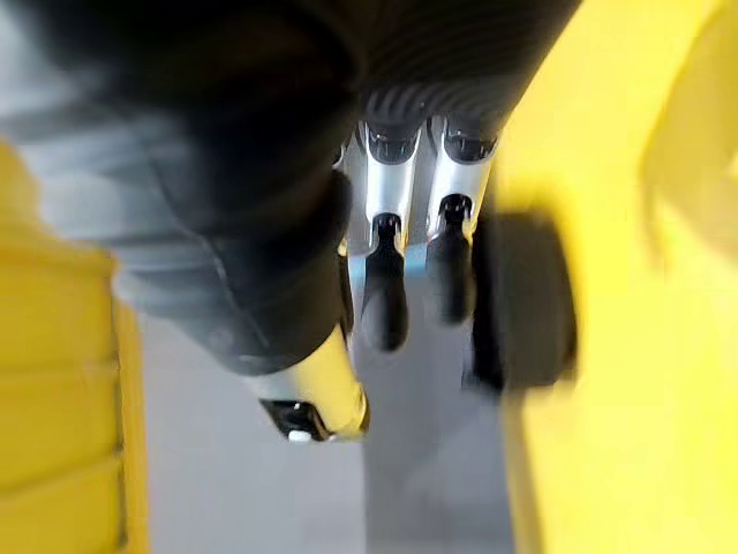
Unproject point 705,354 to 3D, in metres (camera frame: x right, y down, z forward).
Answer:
(0.194, 0.036, 0.193)

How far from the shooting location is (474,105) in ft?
0.287

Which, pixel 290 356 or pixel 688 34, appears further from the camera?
pixel 688 34

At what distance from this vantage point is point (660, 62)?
20.6 cm

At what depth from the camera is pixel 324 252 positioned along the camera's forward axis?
0.254 feet

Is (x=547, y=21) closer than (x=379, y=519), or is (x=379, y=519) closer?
(x=547, y=21)

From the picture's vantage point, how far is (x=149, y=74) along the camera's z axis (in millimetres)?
43

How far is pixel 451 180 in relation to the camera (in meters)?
0.126

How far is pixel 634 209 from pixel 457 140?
0.206m

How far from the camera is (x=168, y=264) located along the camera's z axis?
0.221 ft

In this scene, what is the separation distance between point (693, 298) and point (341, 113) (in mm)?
242

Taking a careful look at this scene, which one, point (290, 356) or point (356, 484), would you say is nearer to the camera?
point (290, 356)

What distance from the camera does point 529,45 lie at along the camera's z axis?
69 mm

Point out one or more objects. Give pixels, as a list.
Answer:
- dark housing (526, 300)

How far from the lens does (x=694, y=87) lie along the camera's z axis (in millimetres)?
184

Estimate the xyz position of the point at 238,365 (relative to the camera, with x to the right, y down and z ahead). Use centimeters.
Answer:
(-3.5, 2.2, 10.0)

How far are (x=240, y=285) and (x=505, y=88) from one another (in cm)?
7.7
